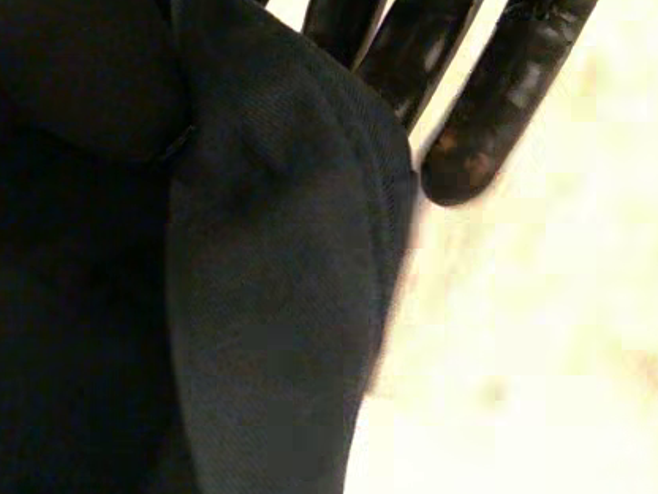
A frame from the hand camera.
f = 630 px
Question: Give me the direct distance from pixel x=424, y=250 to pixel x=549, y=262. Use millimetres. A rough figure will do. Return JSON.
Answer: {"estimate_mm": 122}

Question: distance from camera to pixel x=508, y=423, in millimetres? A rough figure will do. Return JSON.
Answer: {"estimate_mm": 643}

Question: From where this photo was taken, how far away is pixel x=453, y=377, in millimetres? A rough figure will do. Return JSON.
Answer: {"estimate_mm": 663}

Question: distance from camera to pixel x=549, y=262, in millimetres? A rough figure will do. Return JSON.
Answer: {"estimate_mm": 607}

